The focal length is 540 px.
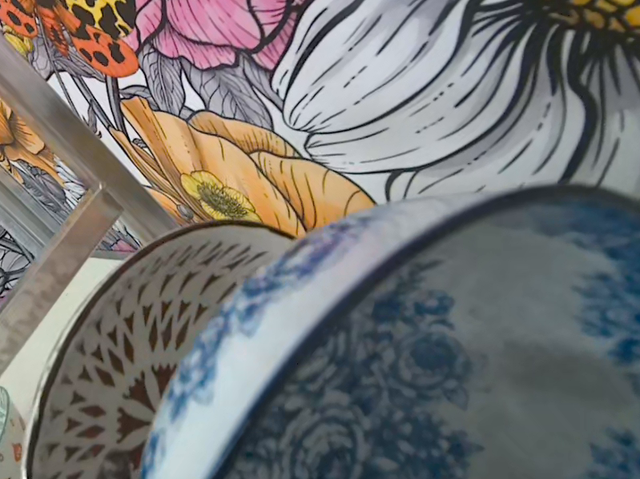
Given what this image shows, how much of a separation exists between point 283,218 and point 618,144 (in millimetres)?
183

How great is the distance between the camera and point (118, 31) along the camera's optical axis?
10.79 inches

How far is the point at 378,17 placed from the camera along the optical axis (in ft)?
0.673

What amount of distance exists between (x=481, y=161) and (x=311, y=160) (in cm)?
8.2

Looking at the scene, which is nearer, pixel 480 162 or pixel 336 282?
pixel 336 282

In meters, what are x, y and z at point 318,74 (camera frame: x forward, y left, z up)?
(0.239, 0.001, 0.067)

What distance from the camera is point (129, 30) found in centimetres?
27.0

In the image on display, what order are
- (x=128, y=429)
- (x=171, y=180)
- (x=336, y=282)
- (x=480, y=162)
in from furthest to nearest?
1. (x=171, y=180)
2. (x=480, y=162)
3. (x=128, y=429)
4. (x=336, y=282)

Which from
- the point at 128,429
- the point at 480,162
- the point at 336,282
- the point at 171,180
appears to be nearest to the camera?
the point at 336,282

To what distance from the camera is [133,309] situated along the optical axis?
0.414ft

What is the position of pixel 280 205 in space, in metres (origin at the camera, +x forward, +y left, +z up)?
(0.340, 0.026, 0.019)

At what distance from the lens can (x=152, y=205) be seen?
19.4 cm

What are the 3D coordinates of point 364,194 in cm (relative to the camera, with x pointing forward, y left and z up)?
(29.3, -1.9, 2.2)

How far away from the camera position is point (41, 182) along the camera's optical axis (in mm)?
541

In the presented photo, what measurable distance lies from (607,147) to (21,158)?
20.04 inches

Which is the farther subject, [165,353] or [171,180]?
[171,180]

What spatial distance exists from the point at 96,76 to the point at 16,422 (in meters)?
0.216

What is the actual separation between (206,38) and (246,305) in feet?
0.661

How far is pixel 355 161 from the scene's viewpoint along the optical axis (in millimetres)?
275

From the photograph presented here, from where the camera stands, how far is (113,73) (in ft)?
1.019

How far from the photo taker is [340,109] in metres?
0.251

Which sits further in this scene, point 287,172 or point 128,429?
point 287,172

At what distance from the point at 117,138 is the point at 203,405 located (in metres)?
0.345
